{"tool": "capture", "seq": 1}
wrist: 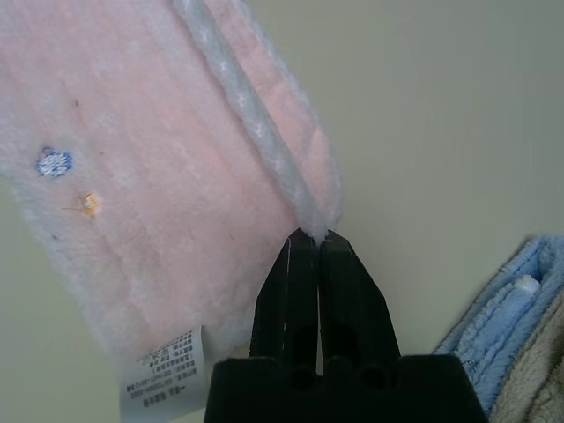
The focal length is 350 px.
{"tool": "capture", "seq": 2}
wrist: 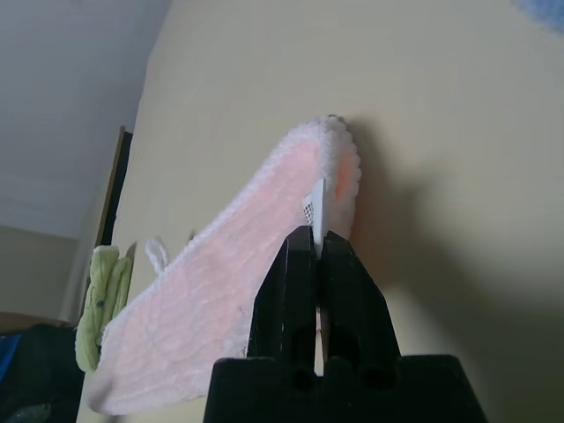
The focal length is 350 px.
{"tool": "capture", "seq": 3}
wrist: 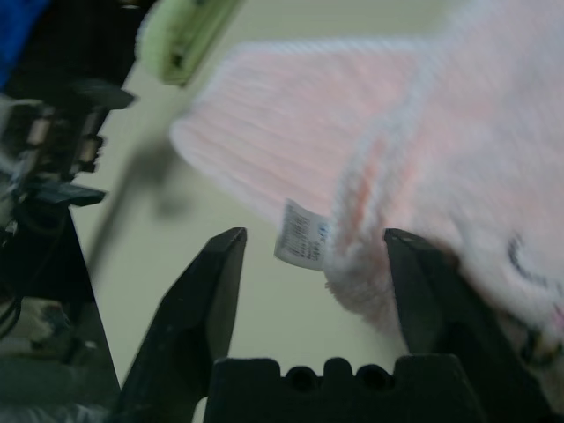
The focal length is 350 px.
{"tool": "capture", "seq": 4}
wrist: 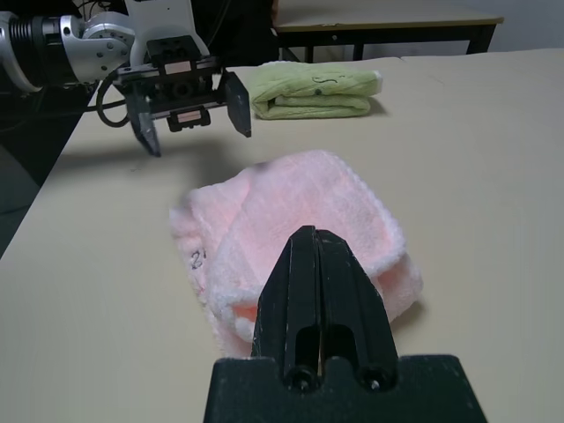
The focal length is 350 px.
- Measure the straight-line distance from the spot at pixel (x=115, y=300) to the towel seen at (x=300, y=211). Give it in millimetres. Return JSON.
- {"result_mm": 133}
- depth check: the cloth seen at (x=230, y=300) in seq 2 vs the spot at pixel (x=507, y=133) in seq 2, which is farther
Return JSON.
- {"result": "cloth seen at (x=230, y=300) in seq 2"}
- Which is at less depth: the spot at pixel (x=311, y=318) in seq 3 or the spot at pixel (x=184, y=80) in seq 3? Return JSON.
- {"result": "spot at pixel (x=311, y=318) in seq 3"}
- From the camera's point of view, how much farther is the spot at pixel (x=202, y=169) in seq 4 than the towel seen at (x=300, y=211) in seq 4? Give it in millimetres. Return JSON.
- {"result_mm": 136}
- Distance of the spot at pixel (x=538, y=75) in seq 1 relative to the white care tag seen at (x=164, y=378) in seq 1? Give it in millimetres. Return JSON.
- {"result_mm": 284}
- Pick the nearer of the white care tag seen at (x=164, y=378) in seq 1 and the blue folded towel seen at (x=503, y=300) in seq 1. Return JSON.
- {"result": "white care tag"}
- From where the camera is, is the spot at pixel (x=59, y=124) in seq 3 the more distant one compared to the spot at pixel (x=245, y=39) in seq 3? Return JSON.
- {"result": false}
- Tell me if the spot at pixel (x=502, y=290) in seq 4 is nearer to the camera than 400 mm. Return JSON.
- {"result": true}
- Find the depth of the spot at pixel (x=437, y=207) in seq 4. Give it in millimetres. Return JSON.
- {"result_mm": 316}
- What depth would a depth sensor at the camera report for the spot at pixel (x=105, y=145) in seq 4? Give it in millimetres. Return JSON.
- {"result_mm": 397}
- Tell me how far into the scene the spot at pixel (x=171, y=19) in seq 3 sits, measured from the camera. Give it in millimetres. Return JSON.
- {"result_mm": 369}
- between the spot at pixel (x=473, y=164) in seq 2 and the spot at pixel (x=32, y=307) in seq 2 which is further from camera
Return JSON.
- {"result": "spot at pixel (x=32, y=307) in seq 2"}
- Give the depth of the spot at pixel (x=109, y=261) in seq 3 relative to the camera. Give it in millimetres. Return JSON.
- {"result_mm": 375}
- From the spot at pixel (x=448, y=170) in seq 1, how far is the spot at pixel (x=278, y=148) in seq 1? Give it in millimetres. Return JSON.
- {"result_mm": 113}
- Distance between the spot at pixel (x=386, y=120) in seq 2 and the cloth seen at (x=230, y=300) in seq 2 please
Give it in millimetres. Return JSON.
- {"result_mm": 145}
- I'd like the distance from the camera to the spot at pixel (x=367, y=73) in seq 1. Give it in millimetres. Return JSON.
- {"result_mm": 186}
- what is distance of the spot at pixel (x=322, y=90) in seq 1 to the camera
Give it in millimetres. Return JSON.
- {"result_mm": 176}
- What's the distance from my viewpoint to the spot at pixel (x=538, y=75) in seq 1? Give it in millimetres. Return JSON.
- {"result_mm": 229}
